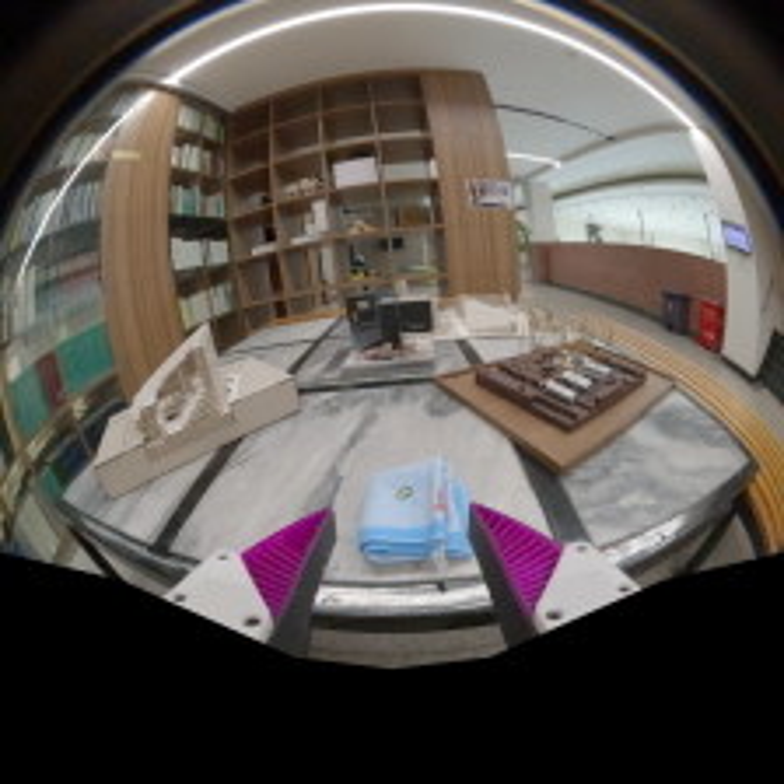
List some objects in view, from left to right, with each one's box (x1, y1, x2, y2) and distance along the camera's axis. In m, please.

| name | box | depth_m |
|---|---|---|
| white architectural model | [94, 326, 298, 497] | 0.552 |
| wooden bookshelf | [168, 98, 245, 350] | 2.300 |
| black box | [346, 290, 382, 350] | 1.020 |
| blue folded cloth | [357, 458, 472, 564] | 0.347 |
| white architectural model | [434, 294, 528, 340] | 1.298 |
| wall-mounted screen | [466, 178, 514, 210] | 2.373 |
| brown architectural model | [476, 343, 648, 430] | 0.575 |

